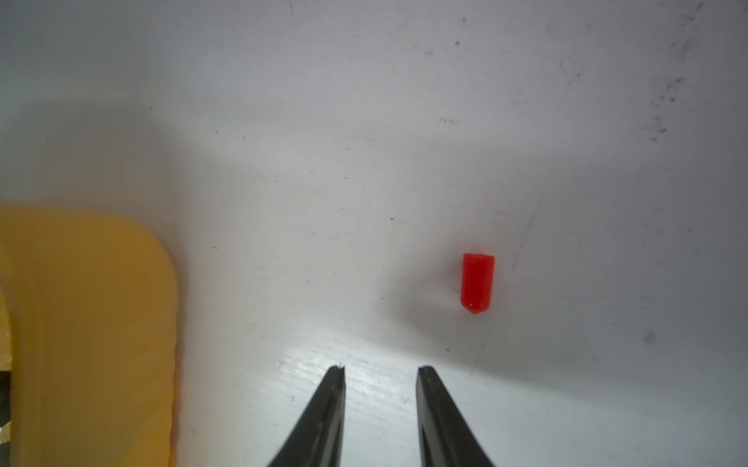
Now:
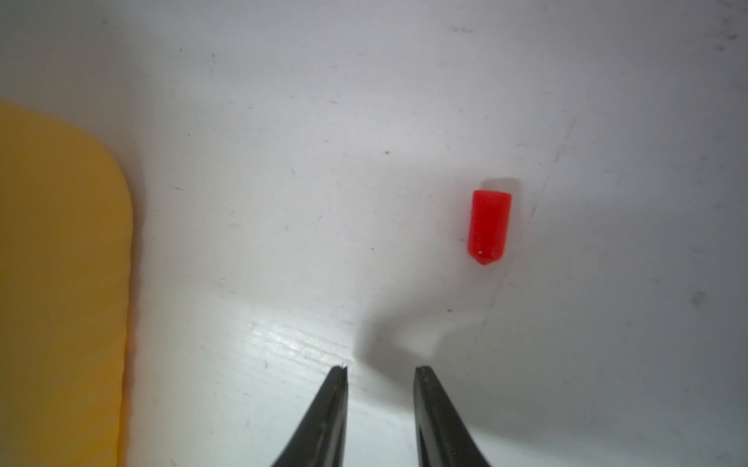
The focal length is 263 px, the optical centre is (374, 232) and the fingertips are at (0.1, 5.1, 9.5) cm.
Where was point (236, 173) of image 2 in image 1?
[265, 235]
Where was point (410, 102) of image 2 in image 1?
[409, 178]
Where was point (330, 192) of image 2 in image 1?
[345, 251]
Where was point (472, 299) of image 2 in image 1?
[466, 341]
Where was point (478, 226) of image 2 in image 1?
[468, 282]
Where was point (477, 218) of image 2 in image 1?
[467, 276]
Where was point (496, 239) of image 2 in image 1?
[484, 293]
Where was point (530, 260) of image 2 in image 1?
[513, 308]
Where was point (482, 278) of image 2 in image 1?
[473, 324]
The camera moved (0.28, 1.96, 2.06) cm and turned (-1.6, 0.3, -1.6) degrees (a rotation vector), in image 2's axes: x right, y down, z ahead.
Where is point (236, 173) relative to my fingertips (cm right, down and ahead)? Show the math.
Same point in image 1: (265, 235)
Lens distortion: small
With the camera's turn undone = (265, 235) rotated by (1.6, -0.3, 1.6) degrees = (263, 225)
Disparity in y = 225 − 173 = 52 px
Pixels from centre = 225 − 232 = -7 px
Depth = (focal length × move down − pixels from centre × move ahead) ÷ disparity = (263 × 1.96 − (-7) × 2.06) ÷ 52 = (515.48 − (-14.42)) ÷ 52 = 529.9 ÷ 52 = 10.2 cm
Right of the camera ≈ -5.4 cm
Down from the camera ≈ -2.1 cm
Offset = (right, down, depth) − fingertips = (-5.4, -2.1, 10.2) − (0.1, 5.1, 9.5) = (-5.5, -7.2, 0.7) cm
Would the fingertips close on that exact spot? no
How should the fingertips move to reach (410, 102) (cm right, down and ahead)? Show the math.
Same point in image 1: (409, 178)
Lens distortion: small
With the camera's turn undone = (409, 178) rotated by (1.6, -0.3, 1.6) degrees = (409, 171)
Disparity in y = 171 − 102 = 69 px
Pixels from centre = 171 − 232 = -61 px
Depth = (focal length × move down − pixels from centre × move ahead) ÷ disparity = (263 × 1.96 − (-61) × 2.06) ÷ 69 = (515.48 − (-125.66)) ÷ 69 = 641.14 ÷ 69 = 9.3 cm
Right of the camera ≈ 1.2 cm
Down from the camera ≈ -4.3 cm
Offset = (right, down, depth) − fingertips = (1.2, -4.3, 9.3) − (0.1, 5.1, 9.5) = (1.1, -9.4, -0.2) cm
Would the fingertips close on that exact spot? no
